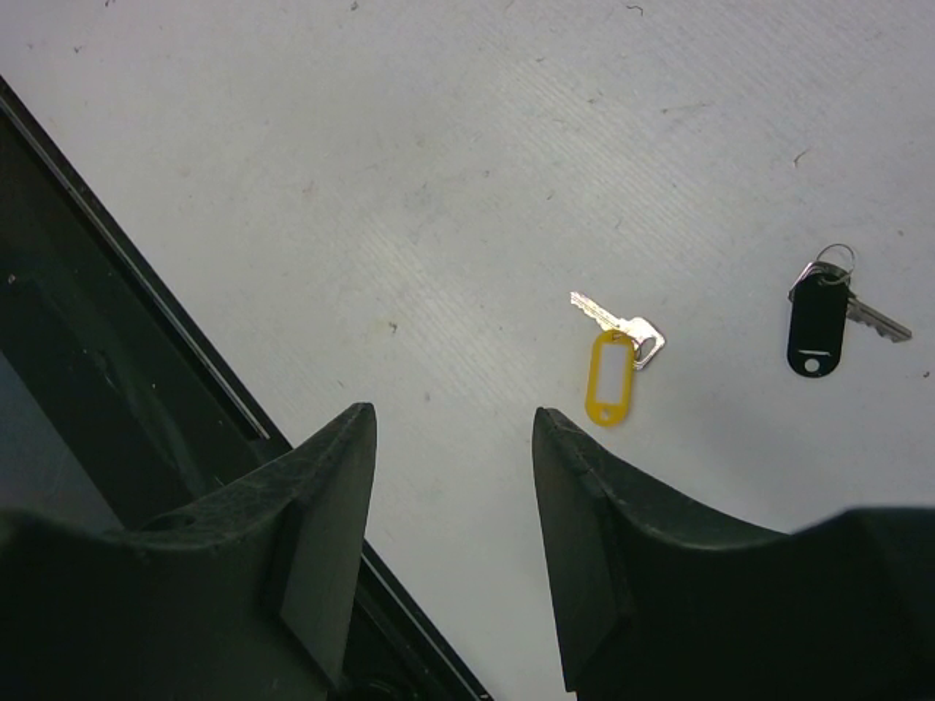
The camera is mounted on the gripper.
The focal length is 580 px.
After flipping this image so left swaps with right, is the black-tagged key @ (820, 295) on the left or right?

left

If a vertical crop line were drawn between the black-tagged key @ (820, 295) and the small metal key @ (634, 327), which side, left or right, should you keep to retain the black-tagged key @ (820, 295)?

right

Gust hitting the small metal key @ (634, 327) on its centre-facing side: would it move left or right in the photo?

right

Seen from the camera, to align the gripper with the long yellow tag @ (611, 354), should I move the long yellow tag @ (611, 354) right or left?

left

